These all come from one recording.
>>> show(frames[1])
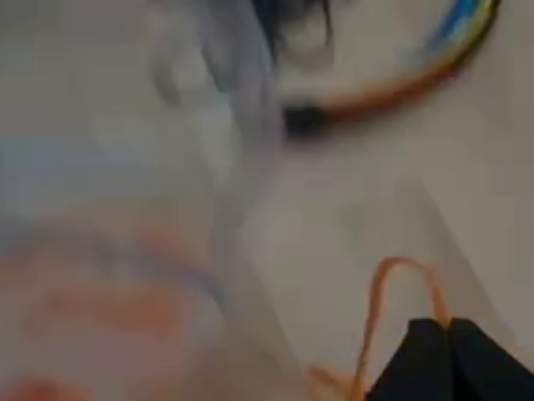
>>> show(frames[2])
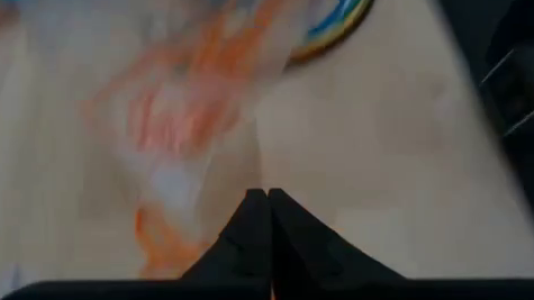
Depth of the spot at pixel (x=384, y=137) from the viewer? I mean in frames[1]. Around 29.5 centimetres
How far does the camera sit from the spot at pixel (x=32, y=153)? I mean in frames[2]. Around 26.5 centimetres
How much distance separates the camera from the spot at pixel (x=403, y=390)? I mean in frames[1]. Around 7.3 centimetres
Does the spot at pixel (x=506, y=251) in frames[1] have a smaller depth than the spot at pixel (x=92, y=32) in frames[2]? Yep
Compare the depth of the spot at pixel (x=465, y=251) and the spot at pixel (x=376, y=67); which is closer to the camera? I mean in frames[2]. The spot at pixel (x=465, y=251)
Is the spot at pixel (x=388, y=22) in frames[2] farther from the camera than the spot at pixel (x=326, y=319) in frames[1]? Yep
